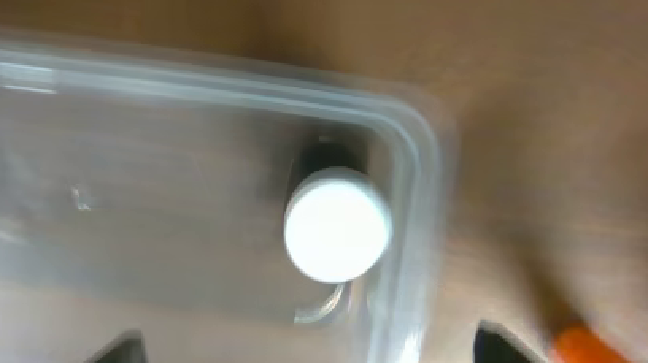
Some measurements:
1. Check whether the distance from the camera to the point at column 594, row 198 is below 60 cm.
Yes.
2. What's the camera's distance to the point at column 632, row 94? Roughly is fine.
27 cm.
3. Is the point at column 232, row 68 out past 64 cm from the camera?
No.
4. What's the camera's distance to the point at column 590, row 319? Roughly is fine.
28 cm.
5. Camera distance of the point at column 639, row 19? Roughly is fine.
27 cm.
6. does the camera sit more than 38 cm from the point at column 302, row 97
No.
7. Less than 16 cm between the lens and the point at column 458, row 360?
No.
